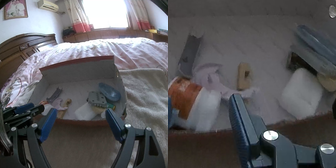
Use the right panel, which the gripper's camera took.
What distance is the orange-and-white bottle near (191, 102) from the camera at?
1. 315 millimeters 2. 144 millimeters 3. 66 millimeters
2.
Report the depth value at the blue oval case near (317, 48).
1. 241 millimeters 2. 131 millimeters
1.
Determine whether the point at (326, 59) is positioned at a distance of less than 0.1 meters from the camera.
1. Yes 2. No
2.
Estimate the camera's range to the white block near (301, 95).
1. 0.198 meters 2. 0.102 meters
1.
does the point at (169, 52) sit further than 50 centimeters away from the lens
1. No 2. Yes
1.
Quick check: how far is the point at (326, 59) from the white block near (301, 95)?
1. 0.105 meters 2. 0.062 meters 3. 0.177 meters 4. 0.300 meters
2.
